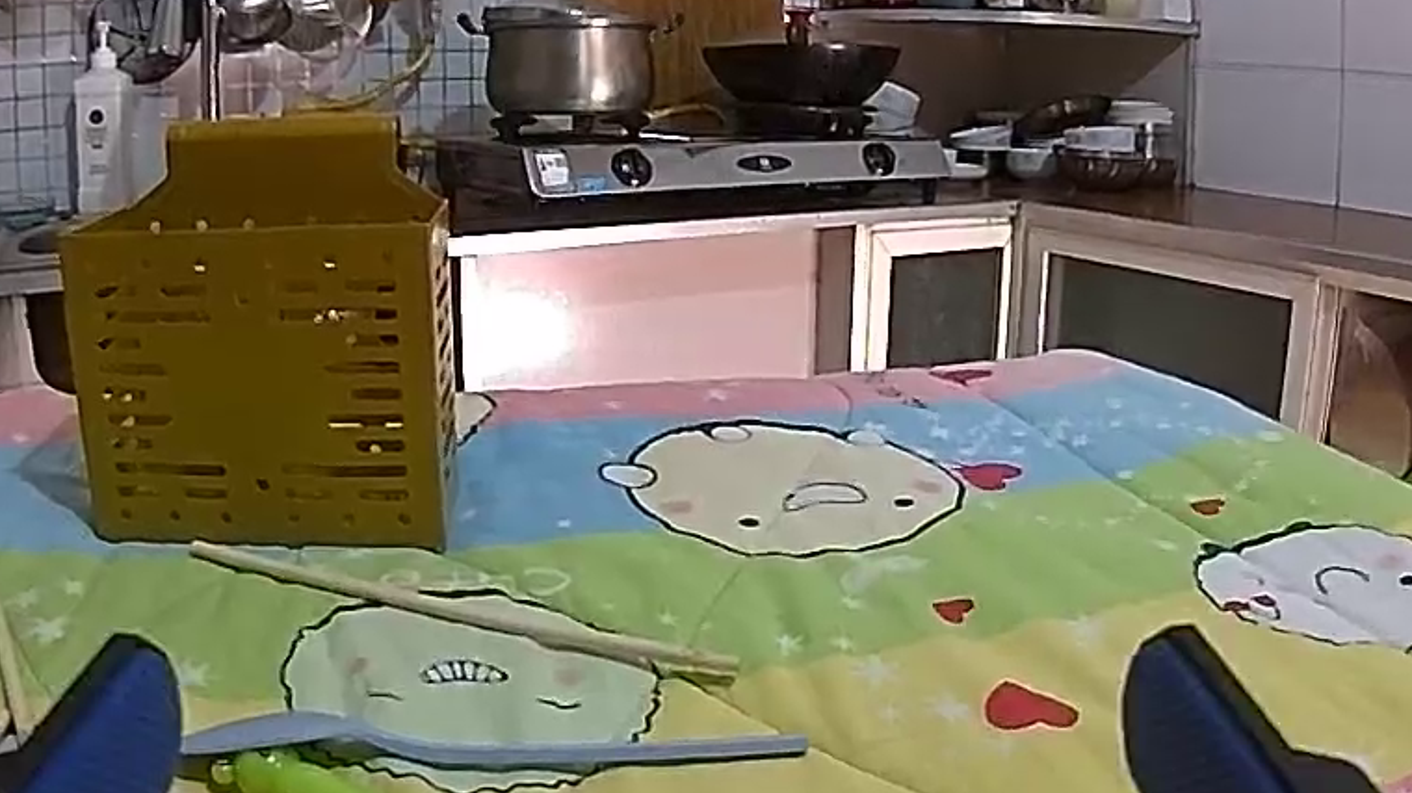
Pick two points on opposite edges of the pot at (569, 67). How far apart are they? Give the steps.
Physical size ≈ 22.8 cm
Opposite edges: (486, 45), (650, 49)
Size in pixels = √((650 - 486)² + (49 - 45)²) = 164 px
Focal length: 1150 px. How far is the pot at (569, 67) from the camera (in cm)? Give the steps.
Depth = focal length · physical size / size in pixels = 1150 · 22.8 / 164 = 159.9 cm
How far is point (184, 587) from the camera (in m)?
0.384
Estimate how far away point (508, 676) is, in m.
0.330
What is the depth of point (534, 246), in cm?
132.7
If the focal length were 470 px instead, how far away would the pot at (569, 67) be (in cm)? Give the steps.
Depth = focal length · physical size / size in pixels = 470 · 22.8 / 164 = 65.3 cm
